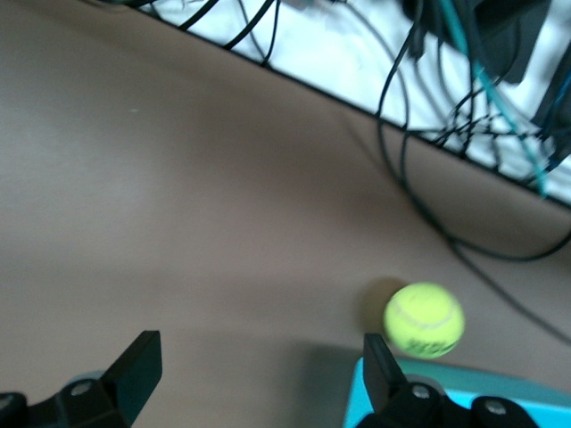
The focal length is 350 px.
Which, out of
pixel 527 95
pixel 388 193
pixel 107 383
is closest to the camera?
pixel 107 383

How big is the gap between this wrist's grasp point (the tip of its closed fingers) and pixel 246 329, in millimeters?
147

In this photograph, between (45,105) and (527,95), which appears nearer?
(45,105)

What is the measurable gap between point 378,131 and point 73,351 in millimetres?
333

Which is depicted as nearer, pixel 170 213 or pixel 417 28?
pixel 170 213

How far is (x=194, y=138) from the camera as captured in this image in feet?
0.993

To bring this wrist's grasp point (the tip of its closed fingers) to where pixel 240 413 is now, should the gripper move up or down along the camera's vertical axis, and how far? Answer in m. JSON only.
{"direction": "down", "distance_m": 0.113}

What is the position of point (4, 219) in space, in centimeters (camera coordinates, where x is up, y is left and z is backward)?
(-0.3, 22.0, -26.5)

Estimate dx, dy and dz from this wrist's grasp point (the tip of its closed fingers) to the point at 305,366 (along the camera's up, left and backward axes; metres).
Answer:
(-0.078, -0.027, -0.150)

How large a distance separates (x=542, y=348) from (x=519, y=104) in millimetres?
273

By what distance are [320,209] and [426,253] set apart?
0.121m

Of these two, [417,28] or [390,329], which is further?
[417,28]

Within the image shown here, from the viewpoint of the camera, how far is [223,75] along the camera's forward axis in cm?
30.9

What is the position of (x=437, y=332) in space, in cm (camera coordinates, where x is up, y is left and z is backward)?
(-10.1, -13.0, -29.8)

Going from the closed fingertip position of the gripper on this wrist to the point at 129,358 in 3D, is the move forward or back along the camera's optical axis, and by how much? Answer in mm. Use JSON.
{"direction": "back", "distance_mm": 39}

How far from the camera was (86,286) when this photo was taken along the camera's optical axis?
275mm

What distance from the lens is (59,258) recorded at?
27.2 cm

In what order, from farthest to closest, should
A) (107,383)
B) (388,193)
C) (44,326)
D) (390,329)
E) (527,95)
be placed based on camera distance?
(527,95) → (388,193) → (390,329) → (44,326) → (107,383)

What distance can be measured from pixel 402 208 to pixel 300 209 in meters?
0.107

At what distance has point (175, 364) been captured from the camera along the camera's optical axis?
0.945 feet

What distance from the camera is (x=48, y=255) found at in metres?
0.270

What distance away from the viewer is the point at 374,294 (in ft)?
1.089

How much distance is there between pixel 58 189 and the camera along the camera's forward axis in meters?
0.275

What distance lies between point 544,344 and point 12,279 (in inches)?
20.25

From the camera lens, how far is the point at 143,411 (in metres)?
0.281

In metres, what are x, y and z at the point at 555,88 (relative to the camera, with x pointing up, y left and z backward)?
(0.148, -0.313, -0.400)

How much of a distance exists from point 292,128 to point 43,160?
210mm
